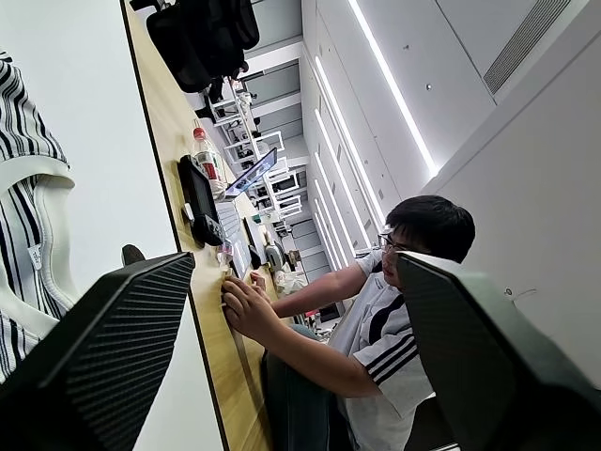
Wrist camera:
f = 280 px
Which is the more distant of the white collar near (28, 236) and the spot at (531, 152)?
The spot at (531, 152)
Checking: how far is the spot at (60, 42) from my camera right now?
0.337 metres
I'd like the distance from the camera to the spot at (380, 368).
0.680 metres
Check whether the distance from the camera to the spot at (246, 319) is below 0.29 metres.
No
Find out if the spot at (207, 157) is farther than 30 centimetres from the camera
Yes
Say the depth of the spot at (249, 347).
0.684 metres
